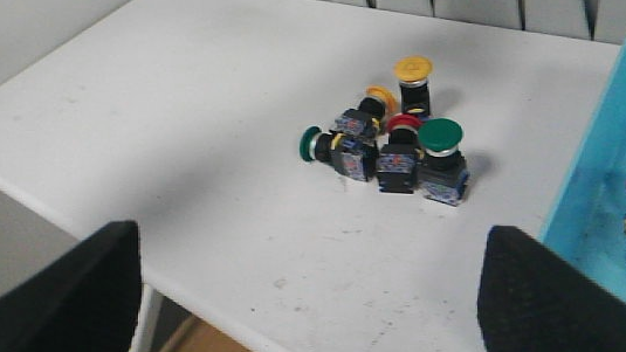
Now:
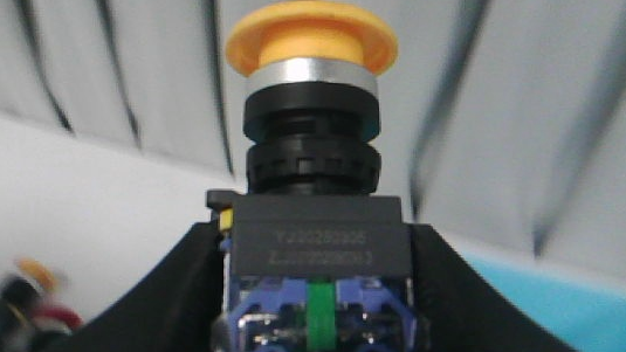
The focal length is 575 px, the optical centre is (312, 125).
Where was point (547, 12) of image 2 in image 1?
out of view
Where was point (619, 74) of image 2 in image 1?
out of view
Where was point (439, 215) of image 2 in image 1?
out of view
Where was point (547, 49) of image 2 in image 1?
out of view
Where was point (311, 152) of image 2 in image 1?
moved
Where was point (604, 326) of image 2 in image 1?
out of view
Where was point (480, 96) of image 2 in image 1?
out of view
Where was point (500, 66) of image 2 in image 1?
out of view
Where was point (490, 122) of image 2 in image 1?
out of view
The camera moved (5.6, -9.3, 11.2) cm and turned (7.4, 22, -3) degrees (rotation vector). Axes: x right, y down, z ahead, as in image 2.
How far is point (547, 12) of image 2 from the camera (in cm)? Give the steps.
Match in image 1: out of view, so can't triangulate
Depth ≈ 39.5 cm
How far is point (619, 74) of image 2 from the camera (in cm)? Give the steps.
Match in image 1: out of view, so can't triangulate
Depth ≈ 42.1 cm
